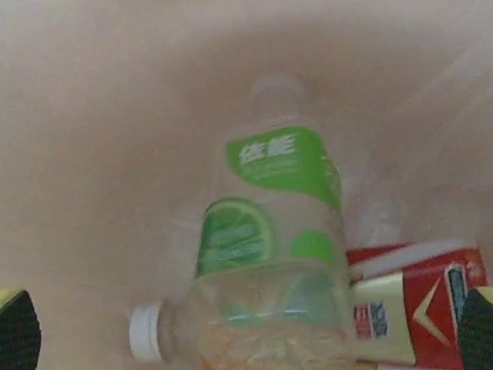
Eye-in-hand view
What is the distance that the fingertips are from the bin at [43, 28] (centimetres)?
12.3 centimetres
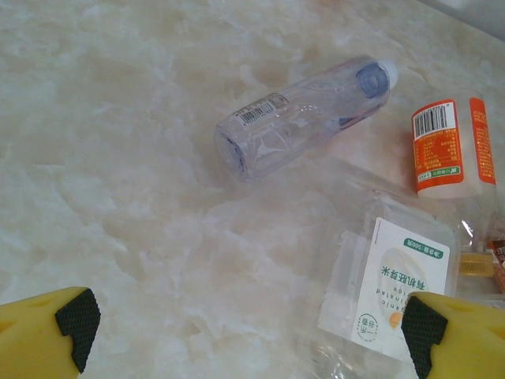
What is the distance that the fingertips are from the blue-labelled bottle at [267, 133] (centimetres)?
15.3 centimetres
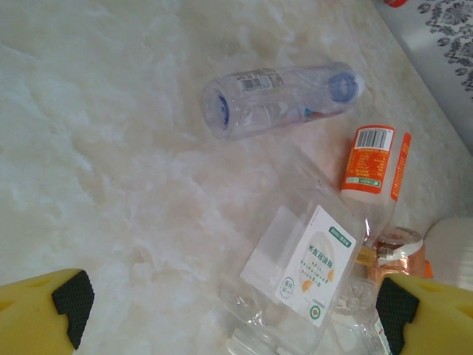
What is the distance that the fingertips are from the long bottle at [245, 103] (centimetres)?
15.9 centimetres
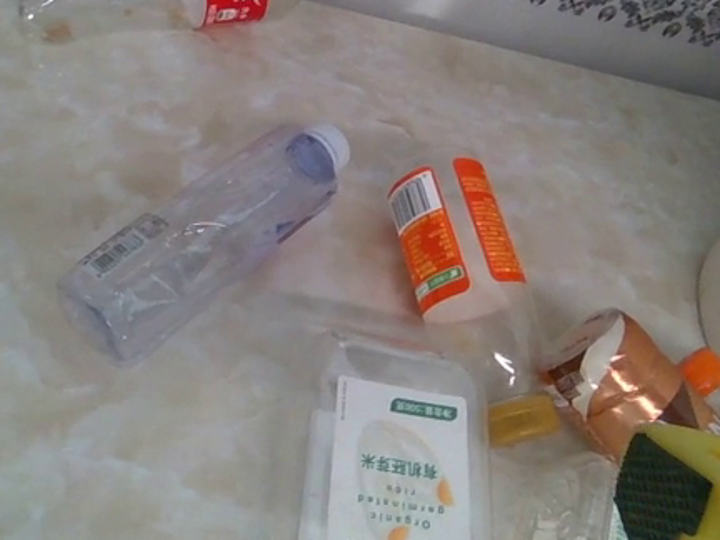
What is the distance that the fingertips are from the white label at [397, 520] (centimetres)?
19.6 centimetres
